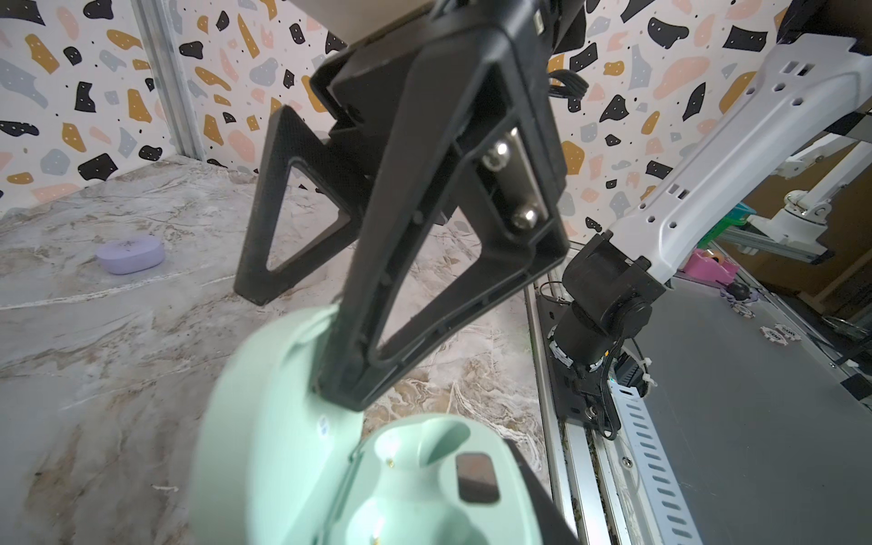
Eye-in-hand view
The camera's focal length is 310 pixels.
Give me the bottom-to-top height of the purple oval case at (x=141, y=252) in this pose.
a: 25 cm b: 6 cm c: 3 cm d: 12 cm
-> c
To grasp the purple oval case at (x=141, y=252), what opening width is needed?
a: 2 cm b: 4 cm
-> b
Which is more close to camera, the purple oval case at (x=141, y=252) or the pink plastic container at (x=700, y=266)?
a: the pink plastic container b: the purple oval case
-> b
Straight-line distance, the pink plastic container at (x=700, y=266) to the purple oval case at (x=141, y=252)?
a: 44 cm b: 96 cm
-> b
